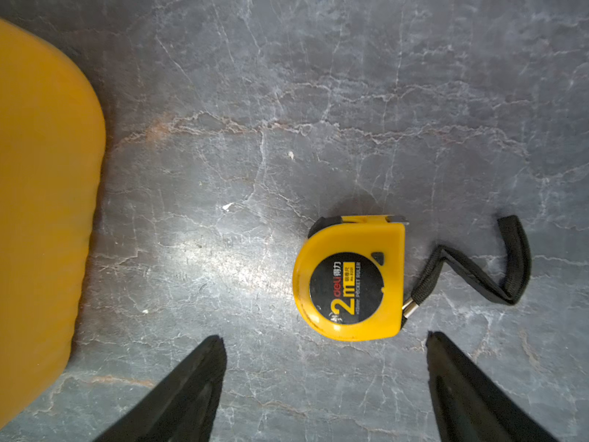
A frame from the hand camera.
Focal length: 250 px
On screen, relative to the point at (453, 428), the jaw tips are higher.
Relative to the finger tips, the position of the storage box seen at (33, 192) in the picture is higher.
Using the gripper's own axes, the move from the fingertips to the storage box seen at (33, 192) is 13.2cm to the left, 4.7cm up and 4.0cm forward.
